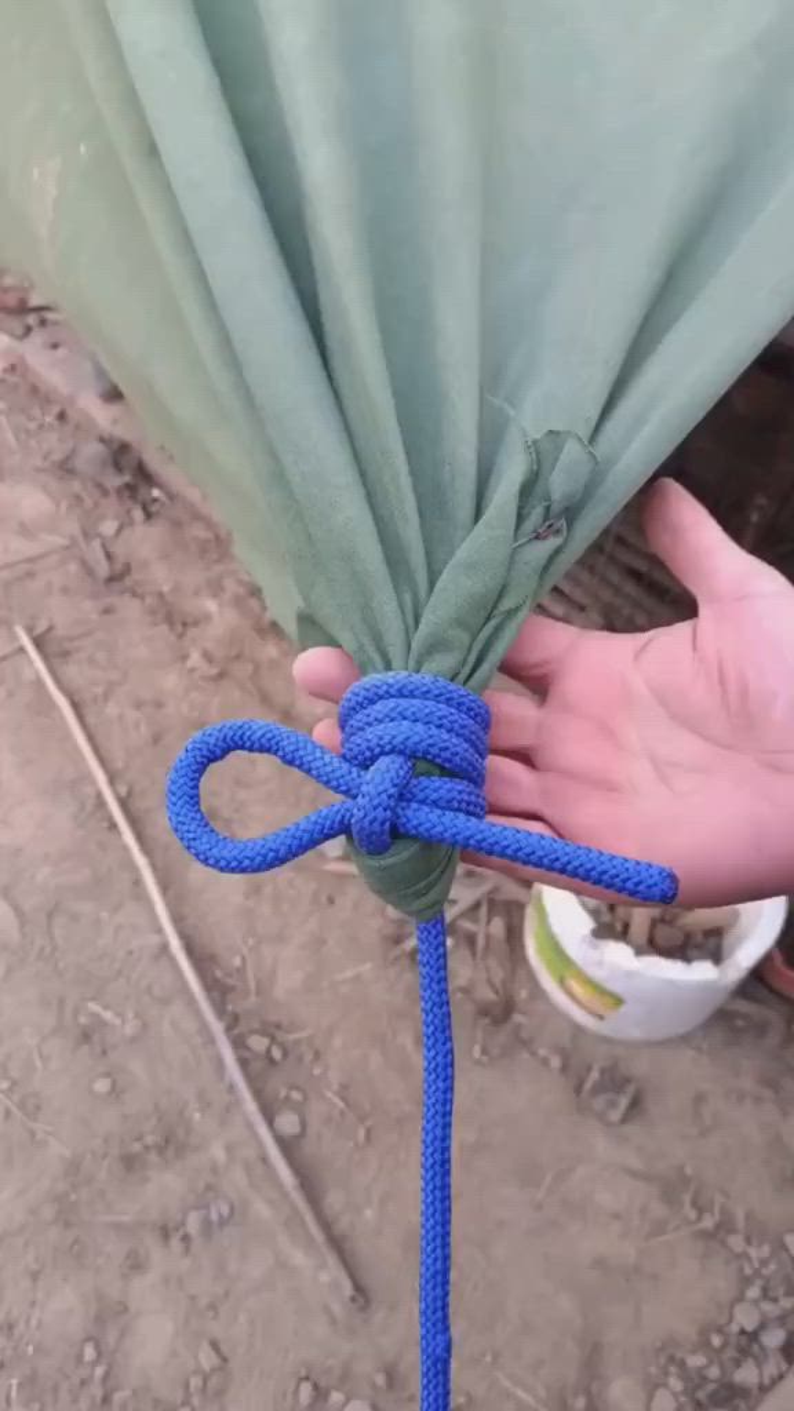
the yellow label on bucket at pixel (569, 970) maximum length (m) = 0.12
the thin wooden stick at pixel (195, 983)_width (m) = 0.01
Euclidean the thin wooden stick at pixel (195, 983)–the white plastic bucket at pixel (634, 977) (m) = 0.41
